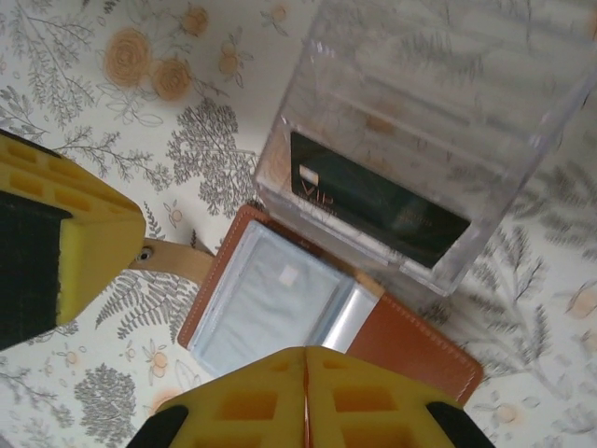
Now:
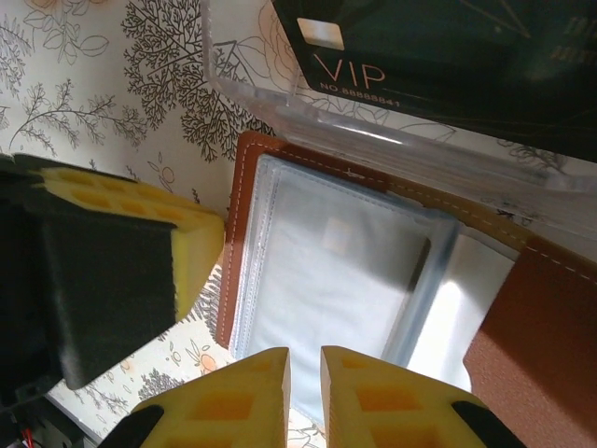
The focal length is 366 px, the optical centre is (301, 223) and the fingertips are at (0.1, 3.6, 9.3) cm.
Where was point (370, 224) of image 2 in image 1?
[309, 273]
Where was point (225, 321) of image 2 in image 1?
[189, 325]
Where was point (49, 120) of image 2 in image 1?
[86, 153]
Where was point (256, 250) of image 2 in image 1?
[233, 277]
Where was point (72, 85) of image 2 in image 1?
[119, 137]
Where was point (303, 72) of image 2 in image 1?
[292, 185]
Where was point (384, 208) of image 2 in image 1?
[318, 266]
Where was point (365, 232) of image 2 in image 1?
[305, 277]
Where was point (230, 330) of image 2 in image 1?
[192, 333]
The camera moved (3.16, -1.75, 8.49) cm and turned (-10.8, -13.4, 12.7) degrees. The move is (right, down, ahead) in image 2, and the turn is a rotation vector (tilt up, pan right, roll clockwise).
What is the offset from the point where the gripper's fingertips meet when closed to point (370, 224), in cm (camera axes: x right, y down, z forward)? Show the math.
Match in image 1: (309, 273)
Lens distortion: small
Without the rotation = (309, 273) rotated by (10.8, 13.4, -12.7) degrees = (399, 192)
Shift in y = 192 - 224 = -32 px
Pixels from centre = 192 - 223 = -31 px
Depth = (focal length · move down - pixels from centre · move ahead) / shift = (366 · (-1.75) - (-31) · 8.49) / (-32) = (-640.5 - (-263.19)) / (-32) = -377.31 / (-32) = 11.8 cm
Right of the camera = (x - centre x) · depth / focal length = (370 - 301) · 11.8 / 366 = 2.2 cm
Down from the camera = (y - centre y) · depth / focal length = (224 - 223) · 11.8 / 366 = 0.0 cm
From the fingertips = (right, down, depth) - fingertips = (2.2, 0.0, 11.8) - (0.1, 3.6, 9.3) = (2.1, -3.6, 2.5) cm
If I closed now, would that point be between the fingertips? no
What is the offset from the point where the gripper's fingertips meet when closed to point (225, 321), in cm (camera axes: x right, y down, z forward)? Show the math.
Match in image 1: (189, 325)
Lens distortion: small
Without the rotation = (189, 325) rotated by (10.8, 13.4, -12.7) degrees = (296, 263)
Shift in x = 296 - 225 = 71 px
Pixels from centre = 296 - 301 = -5 px
Depth = (focal length · move right - pixels from centre · move ahead) / shift = (366 · 3.16 - (-5) · 8.49) / 71 = (1156.56 - (-42.45)) / 71 = 1199.01 / 71 = 16.9 cm
Right of the camera = (x - centre x) · depth / focal length = (225 - 301) · 16.9 / 366 = -3.5 cm
Down from the camera = (y - centre y) · depth / focal length = (321 - 223) · 16.9 / 366 = 4.5 cm
From the fingertips = (right, down, depth) - fingertips = (-3.5, 4.5, 16.9) - (0.1, 3.6, 9.3) = (-3.6, 0.9, 7.6) cm
If I closed now, would that point be between the fingertips? no
